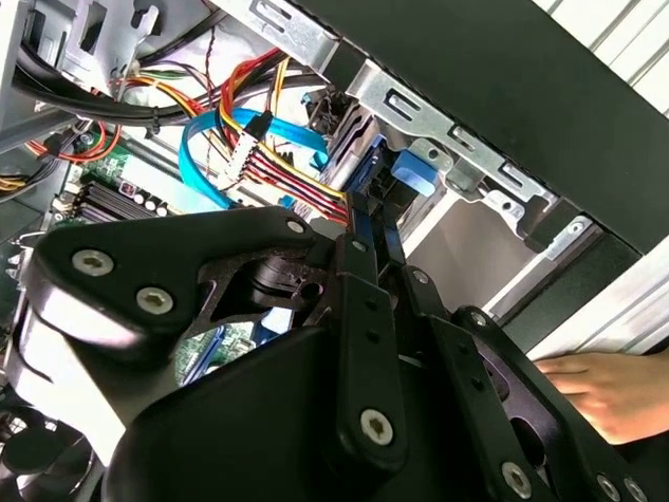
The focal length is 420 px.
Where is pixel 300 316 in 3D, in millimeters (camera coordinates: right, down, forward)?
(-10, 19, 118)

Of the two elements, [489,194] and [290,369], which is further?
[489,194]

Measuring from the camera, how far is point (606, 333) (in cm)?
39.3

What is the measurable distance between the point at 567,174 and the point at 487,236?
0.091 m

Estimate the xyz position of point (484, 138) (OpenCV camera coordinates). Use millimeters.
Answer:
(49, -37, 137)

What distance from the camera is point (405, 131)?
0.138 m

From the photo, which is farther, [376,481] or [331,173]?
[331,173]

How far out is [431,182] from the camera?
152mm

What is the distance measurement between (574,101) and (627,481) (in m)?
0.103

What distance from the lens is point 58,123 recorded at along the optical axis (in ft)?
0.820

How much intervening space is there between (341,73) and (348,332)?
3.36 inches

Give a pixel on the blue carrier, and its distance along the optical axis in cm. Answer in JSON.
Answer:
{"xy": [407, 173], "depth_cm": 15.2}

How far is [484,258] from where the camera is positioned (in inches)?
8.55

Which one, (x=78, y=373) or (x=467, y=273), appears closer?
(x=78, y=373)

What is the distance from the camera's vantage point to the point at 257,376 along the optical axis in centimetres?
7.3

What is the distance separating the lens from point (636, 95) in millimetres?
126

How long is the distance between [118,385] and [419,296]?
0.254 feet

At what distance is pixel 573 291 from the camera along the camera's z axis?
0.161 metres
